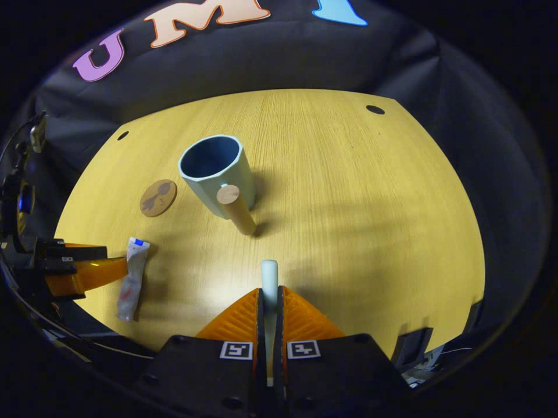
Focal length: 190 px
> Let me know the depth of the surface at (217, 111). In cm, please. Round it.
42 centimeters
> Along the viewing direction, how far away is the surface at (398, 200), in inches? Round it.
10 inches
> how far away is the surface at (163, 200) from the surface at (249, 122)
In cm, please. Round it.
26 centimeters
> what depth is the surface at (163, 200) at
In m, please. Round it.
0.27 meters
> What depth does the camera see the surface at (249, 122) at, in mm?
368 millimeters
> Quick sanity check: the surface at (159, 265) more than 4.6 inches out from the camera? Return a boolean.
true
